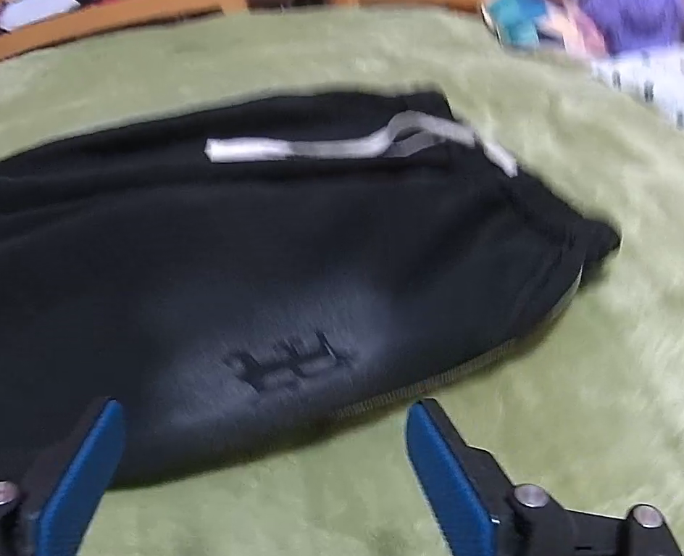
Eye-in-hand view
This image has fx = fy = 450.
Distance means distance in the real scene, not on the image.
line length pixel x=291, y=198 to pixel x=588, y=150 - 42 centimetres
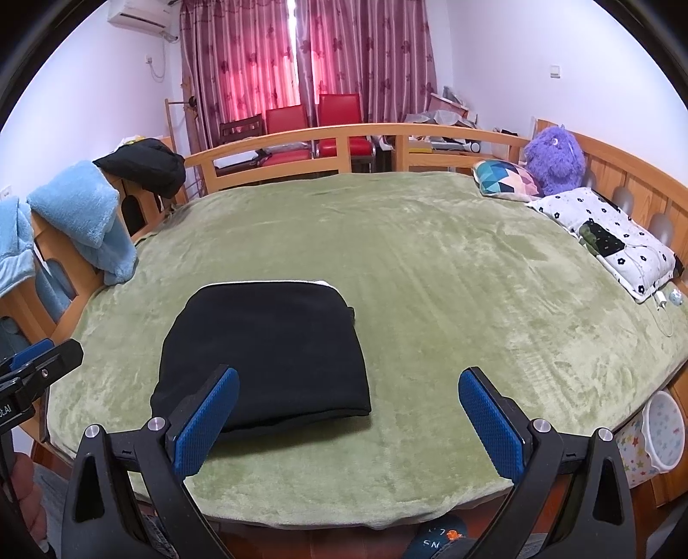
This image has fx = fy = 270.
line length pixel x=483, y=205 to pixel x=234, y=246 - 88 centimetres
